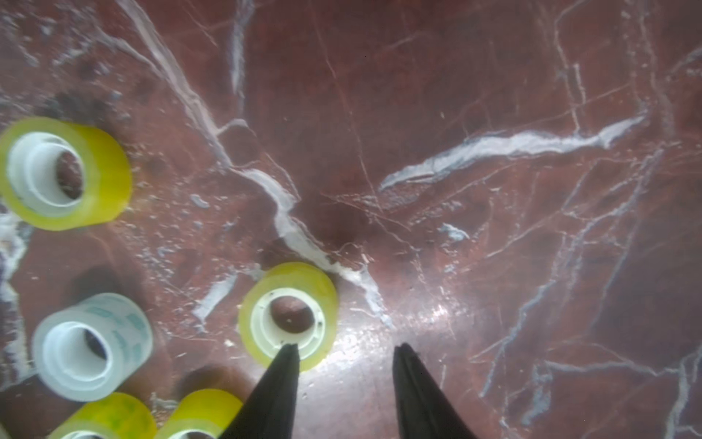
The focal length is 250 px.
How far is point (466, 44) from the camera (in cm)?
11.8
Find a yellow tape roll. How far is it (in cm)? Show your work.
Location: (293, 279)
Endpoints: (241, 308), (336, 321)
Apparent size = sqrt((336 - 241)^2 + (321 - 308)^2) = 96 px
Physical size ≈ 4.7 cm
Depth = focal length * physical size / apparent size = 250 * 4.7 / 96 = 12.2 cm
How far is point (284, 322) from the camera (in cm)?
13.9
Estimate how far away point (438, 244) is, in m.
0.131
